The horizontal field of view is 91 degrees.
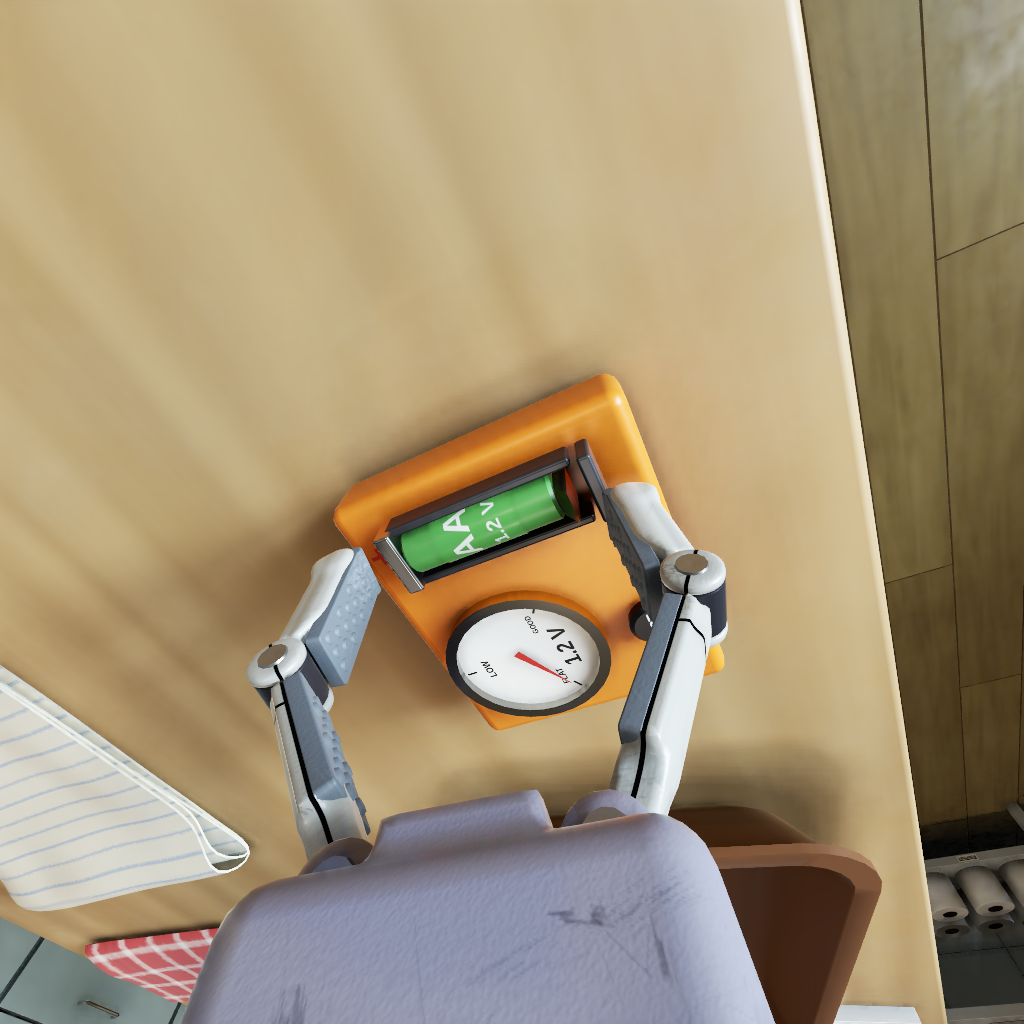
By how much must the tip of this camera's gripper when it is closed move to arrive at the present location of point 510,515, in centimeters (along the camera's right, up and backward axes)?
(0.6, 1.2, -0.9)

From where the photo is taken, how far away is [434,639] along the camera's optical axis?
18.4cm

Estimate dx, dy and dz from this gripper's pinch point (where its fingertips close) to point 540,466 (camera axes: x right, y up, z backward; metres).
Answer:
(0.014, 0.025, -0.008)

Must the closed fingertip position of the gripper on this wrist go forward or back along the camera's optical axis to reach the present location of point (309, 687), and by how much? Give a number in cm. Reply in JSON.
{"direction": "back", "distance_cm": 3.1}

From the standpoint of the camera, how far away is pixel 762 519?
0.178 m

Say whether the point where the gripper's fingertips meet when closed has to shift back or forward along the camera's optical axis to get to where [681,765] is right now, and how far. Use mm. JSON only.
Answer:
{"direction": "back", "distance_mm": 56}

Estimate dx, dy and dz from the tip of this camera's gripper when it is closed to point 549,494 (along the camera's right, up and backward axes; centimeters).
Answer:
(1.7, 1.7, -0.6)

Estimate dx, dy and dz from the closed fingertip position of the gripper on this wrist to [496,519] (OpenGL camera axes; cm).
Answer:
(0.2, 1.0, -1.0)

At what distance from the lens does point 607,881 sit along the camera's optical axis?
1.84 inches

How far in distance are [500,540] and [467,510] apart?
1.3cm

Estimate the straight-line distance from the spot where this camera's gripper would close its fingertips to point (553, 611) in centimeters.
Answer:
4.9

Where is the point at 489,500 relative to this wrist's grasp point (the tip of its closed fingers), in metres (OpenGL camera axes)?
(0.000, 0.016, -0.012)

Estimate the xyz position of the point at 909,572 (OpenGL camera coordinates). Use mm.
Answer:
(971, -148, -1217)

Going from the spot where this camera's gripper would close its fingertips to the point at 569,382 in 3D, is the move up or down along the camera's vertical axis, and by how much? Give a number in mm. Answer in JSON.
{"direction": "up", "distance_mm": 53}

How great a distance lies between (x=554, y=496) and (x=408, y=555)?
0.154ft

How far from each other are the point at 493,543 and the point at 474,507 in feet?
0.039

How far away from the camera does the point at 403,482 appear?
153 millimetres

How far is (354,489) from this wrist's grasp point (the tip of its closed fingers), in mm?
65

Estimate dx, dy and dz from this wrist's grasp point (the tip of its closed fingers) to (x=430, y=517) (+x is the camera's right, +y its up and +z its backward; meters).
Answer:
(-0.017, 0.011, -0.017)

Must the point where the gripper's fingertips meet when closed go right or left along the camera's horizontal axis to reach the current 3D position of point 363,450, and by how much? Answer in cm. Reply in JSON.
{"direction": "left", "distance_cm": 4.5}
